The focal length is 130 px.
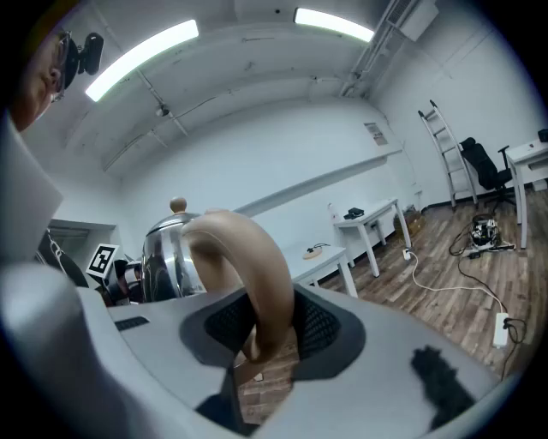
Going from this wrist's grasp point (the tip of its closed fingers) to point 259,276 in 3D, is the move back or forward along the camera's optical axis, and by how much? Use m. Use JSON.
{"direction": "back", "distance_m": 0.032}

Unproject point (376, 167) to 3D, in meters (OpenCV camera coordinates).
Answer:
(1.899, -0.978, 1.979)

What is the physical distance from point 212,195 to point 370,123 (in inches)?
125.15

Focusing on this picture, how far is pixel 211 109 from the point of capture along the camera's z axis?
147.5cm

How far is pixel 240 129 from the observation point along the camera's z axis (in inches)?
66.52

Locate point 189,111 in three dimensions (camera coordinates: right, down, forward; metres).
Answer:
(-1.232, -1.550, 1.337)

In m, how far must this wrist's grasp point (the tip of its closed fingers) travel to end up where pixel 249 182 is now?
1.650

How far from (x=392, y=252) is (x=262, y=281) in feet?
7.403

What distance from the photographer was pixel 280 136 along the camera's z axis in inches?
67.70

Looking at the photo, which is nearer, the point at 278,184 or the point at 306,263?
the point at 306,263

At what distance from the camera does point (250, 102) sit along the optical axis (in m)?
1.648

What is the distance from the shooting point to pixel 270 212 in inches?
68.82

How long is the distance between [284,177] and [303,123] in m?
1.021

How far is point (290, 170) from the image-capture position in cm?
168.1

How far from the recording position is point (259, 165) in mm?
1659

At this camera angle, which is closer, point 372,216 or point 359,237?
point 372,216

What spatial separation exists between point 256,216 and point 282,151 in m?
0.985

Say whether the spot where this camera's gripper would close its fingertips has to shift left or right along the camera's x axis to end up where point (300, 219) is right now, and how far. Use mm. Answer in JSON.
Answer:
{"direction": "right", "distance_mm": 352}

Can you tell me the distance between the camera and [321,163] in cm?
172.3

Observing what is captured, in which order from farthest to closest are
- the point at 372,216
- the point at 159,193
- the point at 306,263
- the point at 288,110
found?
the point at 288,110
the point at 159,193
the point at 372,216
the point at 306,263

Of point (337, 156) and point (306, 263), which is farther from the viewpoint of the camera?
point (337, 156)

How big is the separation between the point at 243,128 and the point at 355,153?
5.991ft

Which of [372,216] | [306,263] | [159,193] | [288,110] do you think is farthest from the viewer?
[288,110]

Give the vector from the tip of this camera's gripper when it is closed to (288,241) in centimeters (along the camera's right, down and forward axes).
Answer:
(18.2, 24.4, 163.5)

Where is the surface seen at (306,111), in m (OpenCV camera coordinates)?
(0.538, -1.833, 1.800)

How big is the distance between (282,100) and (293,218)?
2.060m

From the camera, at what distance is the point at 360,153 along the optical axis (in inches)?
70.84
